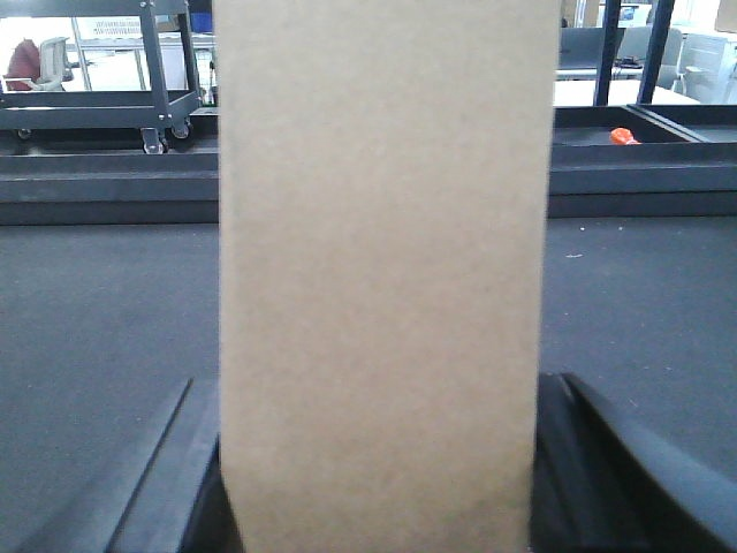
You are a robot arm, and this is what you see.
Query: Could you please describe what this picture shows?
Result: A plain tan, cardboard-like panel stands upright close to the camera between dark gripper fingers, above a dark grey surface, with a black wheeled cart, chairs and tables in the bright room behind.
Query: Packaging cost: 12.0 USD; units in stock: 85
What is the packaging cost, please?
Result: The packaging cost is 12.0 USD.
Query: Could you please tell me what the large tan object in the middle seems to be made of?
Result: It seems to be made of cardboard.
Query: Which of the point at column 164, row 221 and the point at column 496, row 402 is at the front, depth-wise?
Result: The point at column 496, row 402 is nearer the lens.
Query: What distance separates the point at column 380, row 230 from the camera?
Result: Depth: 8.4 centimeters.
